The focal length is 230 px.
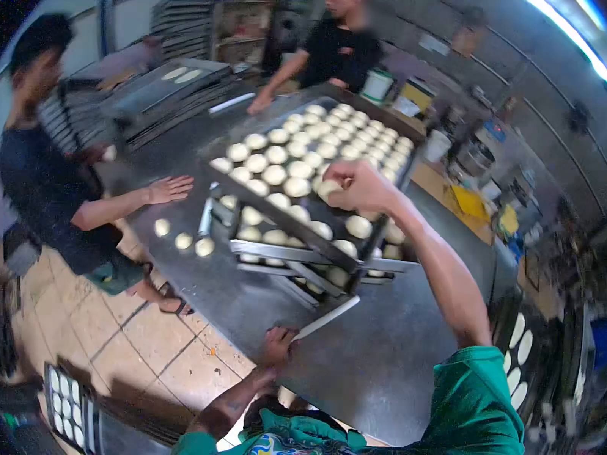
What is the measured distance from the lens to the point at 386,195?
320 millimetres

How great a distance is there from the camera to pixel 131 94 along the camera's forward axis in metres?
0.755

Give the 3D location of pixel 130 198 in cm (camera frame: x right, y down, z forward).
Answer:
(-58.8, -10.5, 63.1)

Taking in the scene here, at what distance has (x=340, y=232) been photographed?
460 millimetres

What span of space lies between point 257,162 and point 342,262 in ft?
0.957

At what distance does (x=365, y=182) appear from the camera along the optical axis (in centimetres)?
32.3

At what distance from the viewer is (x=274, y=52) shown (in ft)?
7.034

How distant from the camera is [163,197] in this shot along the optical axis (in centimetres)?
65.6

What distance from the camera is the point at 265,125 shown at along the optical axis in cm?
60.4

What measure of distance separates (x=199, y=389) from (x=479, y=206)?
3303 millimetres

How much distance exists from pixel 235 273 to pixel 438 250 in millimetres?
499

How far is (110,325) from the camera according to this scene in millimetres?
994

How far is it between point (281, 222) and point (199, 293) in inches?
12.73

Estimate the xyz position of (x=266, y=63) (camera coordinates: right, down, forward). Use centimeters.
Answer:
(-43.1, -185.8, 213.5)

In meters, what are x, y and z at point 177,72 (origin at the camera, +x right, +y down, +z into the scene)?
(-0.701, -0.868, 0.943)

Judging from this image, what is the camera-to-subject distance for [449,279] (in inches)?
10.66
